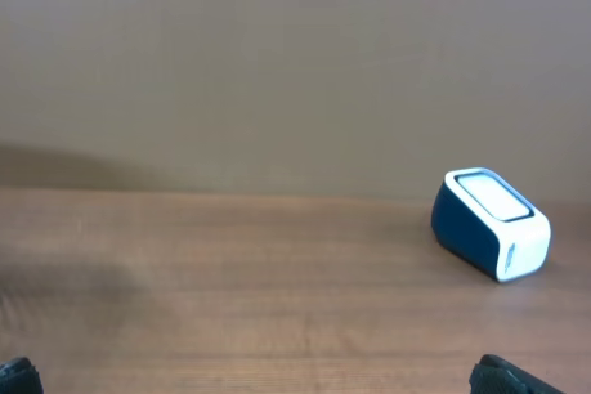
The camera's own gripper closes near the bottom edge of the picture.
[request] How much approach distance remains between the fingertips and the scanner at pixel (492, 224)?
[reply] Projected onto the approach axis, the distance from the fingertips to the scanner at pixel (492, 224) comes to 33.6 cm.
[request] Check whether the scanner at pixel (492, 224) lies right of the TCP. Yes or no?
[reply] yes
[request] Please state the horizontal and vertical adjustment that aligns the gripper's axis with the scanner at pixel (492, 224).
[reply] The in-plane displacement from the gripper axis to the scanner at pixel (492, 224) amounts to 25.2 cm right and 11.8 cm down.
